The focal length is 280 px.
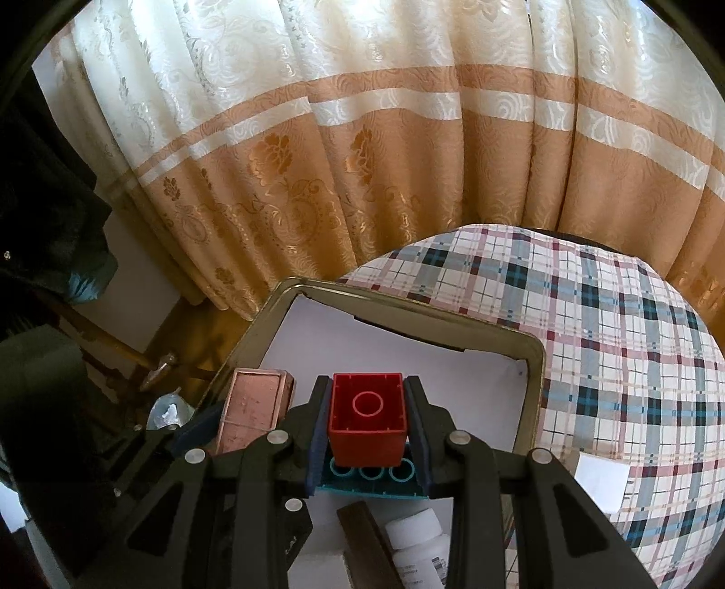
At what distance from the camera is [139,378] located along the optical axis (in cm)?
77.7

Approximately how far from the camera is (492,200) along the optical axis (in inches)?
12.49

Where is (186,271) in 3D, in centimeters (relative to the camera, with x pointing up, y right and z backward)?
(15.6, -68.5, -89.6)

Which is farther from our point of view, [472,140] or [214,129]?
[214,129]

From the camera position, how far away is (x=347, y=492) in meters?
0.121

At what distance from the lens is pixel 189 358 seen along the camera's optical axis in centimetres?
102.5

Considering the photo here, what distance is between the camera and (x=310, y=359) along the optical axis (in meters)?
0.209

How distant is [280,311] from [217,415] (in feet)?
0.322

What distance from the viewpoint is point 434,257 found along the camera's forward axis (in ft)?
0.869

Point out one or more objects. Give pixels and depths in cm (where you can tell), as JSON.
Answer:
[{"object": "white card", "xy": [603, 480]}, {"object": "checked tablecloth", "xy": [611, 326]}, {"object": "teal brick", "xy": [371, 486], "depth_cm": 12.3}, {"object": "red brick", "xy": [366, 422]}]

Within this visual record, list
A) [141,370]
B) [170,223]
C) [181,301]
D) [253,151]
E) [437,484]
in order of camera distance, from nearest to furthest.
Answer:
[437,484]
[253,151]
[170,223]
[141,370]
[181,301]

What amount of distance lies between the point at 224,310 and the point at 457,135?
1.111 metres

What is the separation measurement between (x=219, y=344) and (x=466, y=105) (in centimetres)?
112.3

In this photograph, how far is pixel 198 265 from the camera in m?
0.791

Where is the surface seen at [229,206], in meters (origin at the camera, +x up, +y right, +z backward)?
(0.233, -0.298, -0.527)

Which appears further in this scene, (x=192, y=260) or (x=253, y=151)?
(x=192, y=260)

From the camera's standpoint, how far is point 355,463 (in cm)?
11.6

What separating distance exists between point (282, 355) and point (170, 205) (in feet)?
2.316
